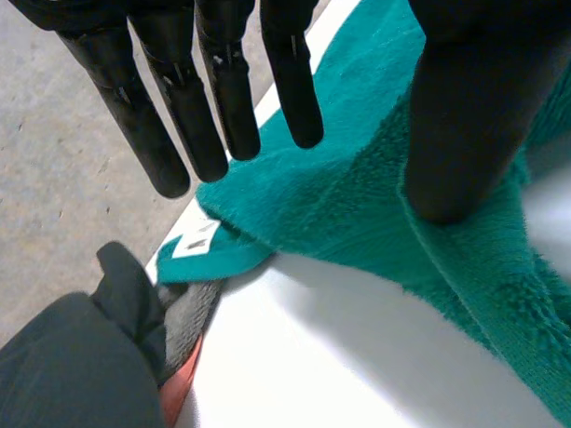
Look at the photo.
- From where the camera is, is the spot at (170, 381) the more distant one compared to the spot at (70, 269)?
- no
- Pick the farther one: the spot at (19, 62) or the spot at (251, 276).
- the spot at (19, 62)
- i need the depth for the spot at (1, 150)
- 50.9 cm
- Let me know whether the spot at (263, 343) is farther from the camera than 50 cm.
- no
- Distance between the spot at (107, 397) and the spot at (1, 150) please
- 47.8 cm
